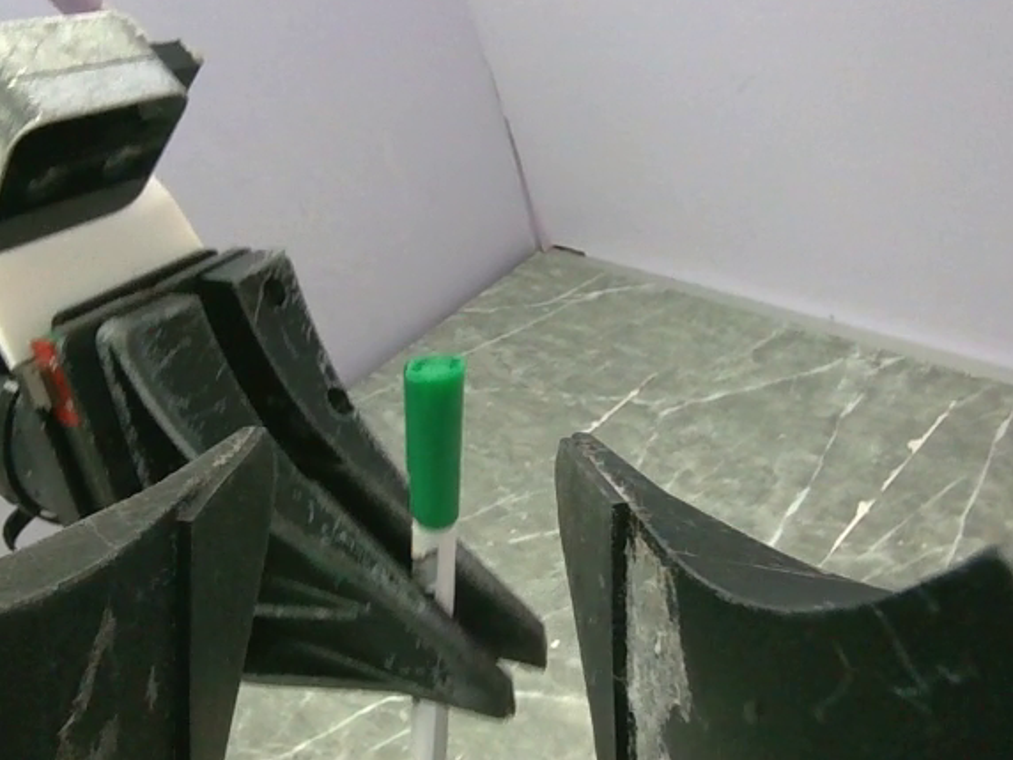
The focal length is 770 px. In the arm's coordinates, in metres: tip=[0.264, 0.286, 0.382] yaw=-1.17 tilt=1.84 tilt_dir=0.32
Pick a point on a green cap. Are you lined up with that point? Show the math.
Green cap: pixel (434, 372)
Going straight down, the gripper lands at: (500, 642)
Error right in the image: about 0.007 m (measured in the arm's xy plane; from this camera angle, the point appears left of the landing spot)
Error up in the image: about 0.009 m
Image right, in the arm's axes = (cos(yaw), sin(yaw)) = (cos(-1.17), sin(-1.17)) = (0.390, -0.921)
Image up, in the arm's axes = (-sin(yaw), cos(yaw)) = (0.921, 0.390)
Move = error right * image right + error up * image up = 0.007 * (0.390, -0.921) + 0.009 * (0.921, 0.390) = (0.011, -0.003) m
New position = tip + move = (0.264, 0.286) + (0.011, -0.003) = (0.275, 0.283) m
Distance to move = sqrt(0.011^2 + (-0.003)^2) = 0.011 m
Lined up (within 0.02 m)? 0.011 < 0.02, so yes
